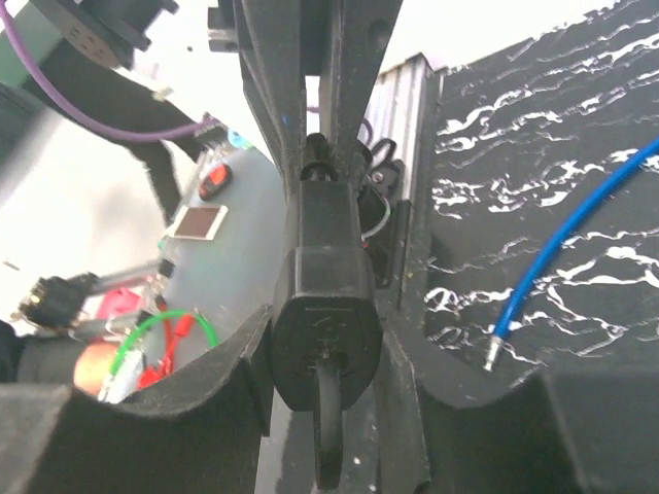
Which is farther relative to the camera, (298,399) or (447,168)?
(447,168)

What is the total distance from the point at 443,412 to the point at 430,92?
67.7 centimetres

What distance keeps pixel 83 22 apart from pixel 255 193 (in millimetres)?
455

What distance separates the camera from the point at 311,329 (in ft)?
0.34

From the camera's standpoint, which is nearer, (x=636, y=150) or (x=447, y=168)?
(x=636, y=150)

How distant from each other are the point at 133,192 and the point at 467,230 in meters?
2.30

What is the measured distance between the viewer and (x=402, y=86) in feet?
2.35

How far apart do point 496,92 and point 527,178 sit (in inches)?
6.37

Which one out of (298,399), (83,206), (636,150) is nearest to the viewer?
(298,399)

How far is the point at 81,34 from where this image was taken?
39.6cm

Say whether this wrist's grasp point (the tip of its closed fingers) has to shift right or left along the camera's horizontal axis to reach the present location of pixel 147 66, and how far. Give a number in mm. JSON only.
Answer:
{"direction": "left", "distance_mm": 160}

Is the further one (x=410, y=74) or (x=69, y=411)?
(x=410, y=74)

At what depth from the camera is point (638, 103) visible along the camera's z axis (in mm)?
446

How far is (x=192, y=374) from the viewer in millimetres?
85

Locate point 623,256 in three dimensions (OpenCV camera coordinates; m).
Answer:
(0.252, 0.008, 0.379)

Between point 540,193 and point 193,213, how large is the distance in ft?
2.22

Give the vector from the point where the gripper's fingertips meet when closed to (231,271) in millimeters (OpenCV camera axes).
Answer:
(-155, 21, 588)

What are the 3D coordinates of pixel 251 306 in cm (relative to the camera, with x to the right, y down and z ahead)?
(-11.4, 8.7, 65.5)

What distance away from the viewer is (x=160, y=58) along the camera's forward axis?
41.0cm

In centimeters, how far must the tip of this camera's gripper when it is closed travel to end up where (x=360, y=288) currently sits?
4.8

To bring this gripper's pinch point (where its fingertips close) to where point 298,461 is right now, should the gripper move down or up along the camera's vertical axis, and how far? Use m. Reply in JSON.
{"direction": "down", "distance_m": 0.207}

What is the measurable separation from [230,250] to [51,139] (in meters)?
1.88

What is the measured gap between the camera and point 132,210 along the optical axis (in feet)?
7.88

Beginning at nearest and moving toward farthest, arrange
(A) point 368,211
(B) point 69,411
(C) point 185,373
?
1. (B) point 69,411
2. (C) point 185,373
3. (A) point 368,211

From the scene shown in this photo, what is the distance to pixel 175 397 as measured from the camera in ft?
0.22

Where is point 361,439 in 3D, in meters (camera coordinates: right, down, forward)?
(0.032, 0.192, 0.440)

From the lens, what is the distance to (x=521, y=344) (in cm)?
39.2
